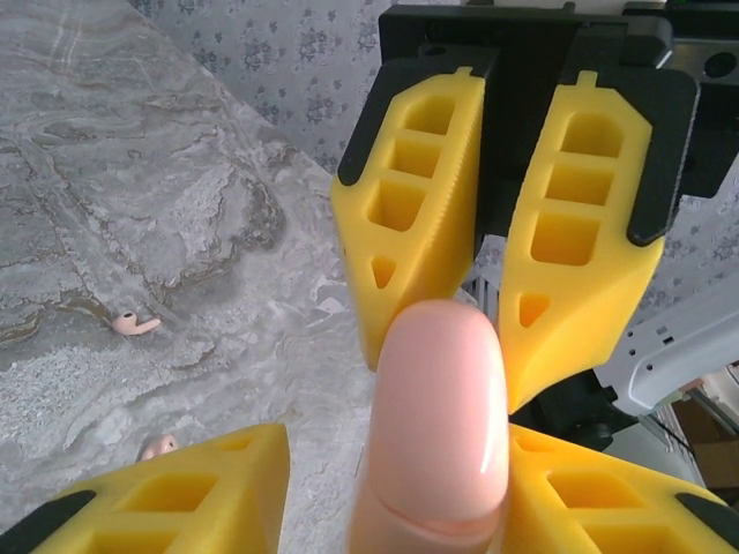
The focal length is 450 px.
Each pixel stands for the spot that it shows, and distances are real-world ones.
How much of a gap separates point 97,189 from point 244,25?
385 millimetres

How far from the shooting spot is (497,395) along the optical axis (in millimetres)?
64

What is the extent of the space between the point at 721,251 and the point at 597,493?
30.09 inches

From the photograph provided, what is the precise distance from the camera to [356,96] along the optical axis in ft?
2.103

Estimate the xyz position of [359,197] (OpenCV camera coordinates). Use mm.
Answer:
(-3, -17, 95)

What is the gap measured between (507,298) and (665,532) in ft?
0.125

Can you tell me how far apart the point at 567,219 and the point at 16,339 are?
0.312m

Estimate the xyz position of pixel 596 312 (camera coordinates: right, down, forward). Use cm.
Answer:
(3.8, 0.6, 7.7)

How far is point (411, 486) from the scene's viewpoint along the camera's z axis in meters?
0.060

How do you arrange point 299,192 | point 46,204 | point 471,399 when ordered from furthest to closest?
point 299,192 > point 46,204 > point 471,399

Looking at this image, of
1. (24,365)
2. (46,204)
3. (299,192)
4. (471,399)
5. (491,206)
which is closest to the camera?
(471,399)

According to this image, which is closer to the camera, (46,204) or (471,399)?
(471,399)

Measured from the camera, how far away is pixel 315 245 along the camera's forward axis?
0.514 metres

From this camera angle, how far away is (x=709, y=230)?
2.133ft

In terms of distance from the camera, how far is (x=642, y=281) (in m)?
0.077

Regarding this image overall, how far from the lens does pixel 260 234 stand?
46.4 cm

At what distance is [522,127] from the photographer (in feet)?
0.410

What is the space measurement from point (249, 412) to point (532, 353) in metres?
0.299

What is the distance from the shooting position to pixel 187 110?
51.4 centimetres

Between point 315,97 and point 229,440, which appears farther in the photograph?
point 315,97

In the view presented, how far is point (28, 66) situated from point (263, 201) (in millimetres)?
237

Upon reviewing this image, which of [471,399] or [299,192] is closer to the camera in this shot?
[471,399]

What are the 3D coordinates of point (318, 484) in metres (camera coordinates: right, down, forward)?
(-0.042, 0.153, 0.334)
